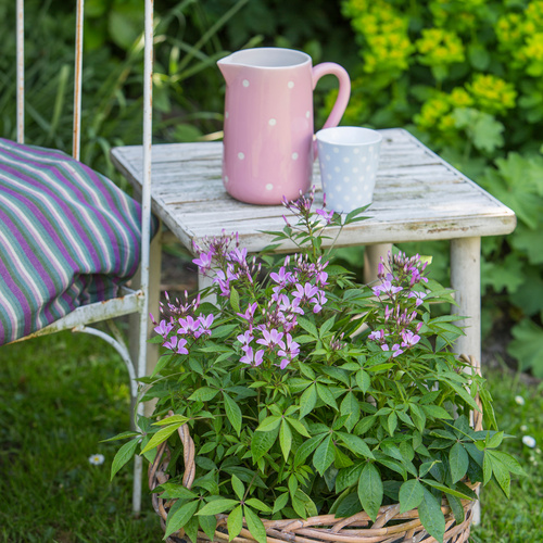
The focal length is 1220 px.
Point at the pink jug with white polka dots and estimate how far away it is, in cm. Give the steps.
Pixel: (273, 122)
Opposite edges: (257, 203), (286, 49)
Size in pixels = √((286 − 257)² + (203 − 49)²) = 157 px
Actual size ≈ 20.7 cm
Distance from the camera = focal length × actual size / size in pixels = 1220 × 20.7 / 157 = 160.9 cm
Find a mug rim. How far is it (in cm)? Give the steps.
Pixel: (344, 129)
Opposite edges: (315, 135), (381, 137)
Size in pixels = √((381 − 315)² + (137 − 135)²) = 66 px
Actual size ≈ 8.8 cm
Distance from the camera = focal length × actual size / size in pixels = 1220 × 8.8 / 66 = 162.7 cm
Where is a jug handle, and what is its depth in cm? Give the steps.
Pixel: (341, 93)
Opposite edges: (315, 158), (335, 63)
Size in pixels = √((335 − 315)² + (158 − 63)²) = 97 px
Actual size ≈ 13.1 cm
Distance from the camera = focal length × actual size / size in pixels = 1220 × 13.1 / 97 = 164.8 cm
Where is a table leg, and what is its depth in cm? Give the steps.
Pixel: (468, 301)
Opposite edges: (464, 238), (479, 522)
Size in pixels = √((479 − 464)² + (522 − 238)²) = 284 px
Actual size ≈ 39.3 cm
Distance from the camera = focal length × actual size / size in pixels = 1220 × 39.3 / 284 = 168.8 cm
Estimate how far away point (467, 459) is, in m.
1.375
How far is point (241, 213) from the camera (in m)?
1.629
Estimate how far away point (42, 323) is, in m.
1.556
